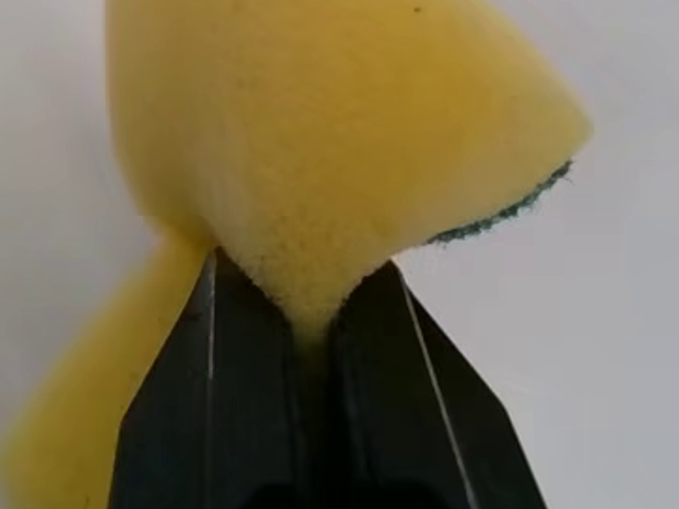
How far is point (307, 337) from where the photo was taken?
7.0 cm

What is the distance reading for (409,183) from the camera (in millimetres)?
77

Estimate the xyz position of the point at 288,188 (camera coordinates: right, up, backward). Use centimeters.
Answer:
(-0.5, 0.6, -7.2)

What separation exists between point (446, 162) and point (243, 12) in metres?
0.032

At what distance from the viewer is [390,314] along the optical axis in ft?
0.230

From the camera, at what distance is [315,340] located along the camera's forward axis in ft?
0.230

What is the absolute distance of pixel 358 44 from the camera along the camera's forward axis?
0.256ft

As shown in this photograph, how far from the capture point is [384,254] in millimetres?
73

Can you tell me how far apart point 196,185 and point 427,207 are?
0.081 feet

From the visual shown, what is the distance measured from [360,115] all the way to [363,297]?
0.063 ft

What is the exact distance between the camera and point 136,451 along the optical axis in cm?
6.0

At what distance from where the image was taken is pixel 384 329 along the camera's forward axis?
0.069m

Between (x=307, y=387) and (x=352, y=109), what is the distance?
0.028 m

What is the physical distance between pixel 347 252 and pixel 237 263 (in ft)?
0.035

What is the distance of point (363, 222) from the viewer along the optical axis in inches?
2.89

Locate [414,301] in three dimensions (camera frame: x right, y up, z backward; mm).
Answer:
(7, -4, -71)

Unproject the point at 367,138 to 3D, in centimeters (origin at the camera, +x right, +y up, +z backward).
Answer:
(0.3, 1.2, -7.6)
